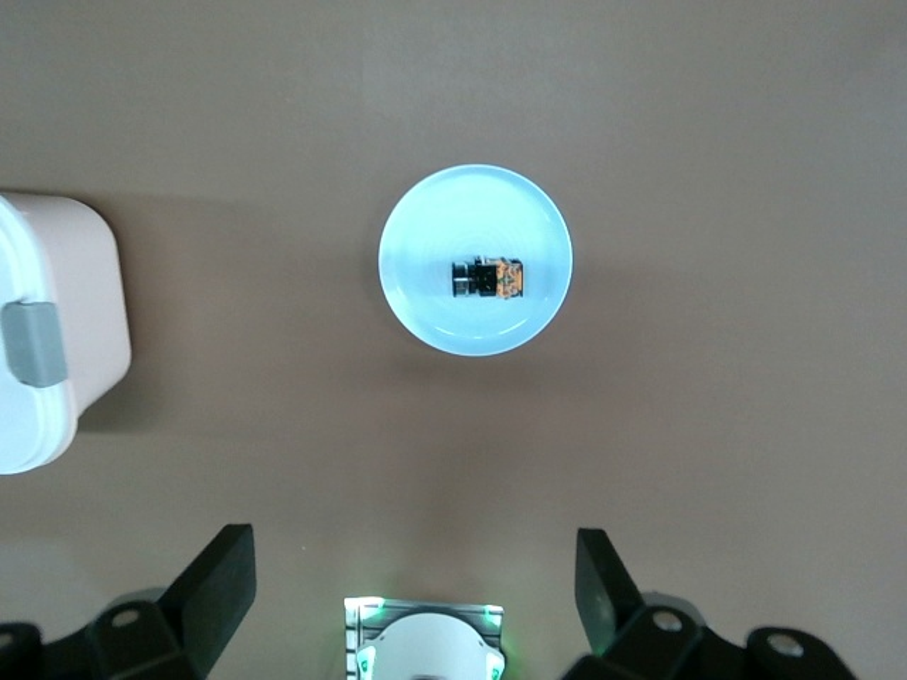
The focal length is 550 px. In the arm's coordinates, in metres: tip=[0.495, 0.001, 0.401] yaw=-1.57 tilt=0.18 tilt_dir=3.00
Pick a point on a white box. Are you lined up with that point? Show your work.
White box: at (64, 332)
Spot straight below the gripper: (451, 289)
Offset right in the image ≈ -0.301 m
Offset up in the image ≈ -0.011 m
Image right, in the arm's axes = (cos(yaw), sin(yaw)) = (cos(-1.57), sin(-1.57)) = (0.001, -1.000)
Image up, in the arm's axes = (-sin(yaw), cos(yaw)) = (1.000, 0.001)
Move = offset right · image right + offset up · image up = -0.301 · (0.001, -1.000) + (-0.011) · (1.000, 0.001) = (-0.011, 0.301) m
New position = tip + move = (0.495, 0.001) + (-0.011, 0.301) = (0.484, 0.302) m
Distance to move = √((-0.011)² + 0.301²) = 0.301 m
Lined up (within 0.02 m)? 0.301 ≥ 0.02, so no
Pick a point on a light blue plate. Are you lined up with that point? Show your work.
Light blue plate: at (468, 211)
Spot straight below the gripper: (451, 289)
Offset right in the image ≈ 0.016 m
Offset up in the image ≈ 0.070 m
Image right, in the arm's axes = (cos(yaw), sin(yaw)) = (cos(-1.57), sin(-1.57)) = (0.001, -1.000)
Image up, in the arm's axes = (-sin(yaw), cos(yaw)) = (1.000, 0.001)
Move = offset right · image right + offset up · image up = 0.016 · (0.001, -1.000) + 0.070 · (1.000, 0.001) = (0.070, -0.016) m
New position = tip + move = (0.495, 0.001) + (0.070, -0.016) = (0.565, -0.015) m
Distance to move = √(0.070² + (-0.016)²) = 0.072 m
Lined up (within 0.02 m)? 0.072 ≥ 0.02, so no
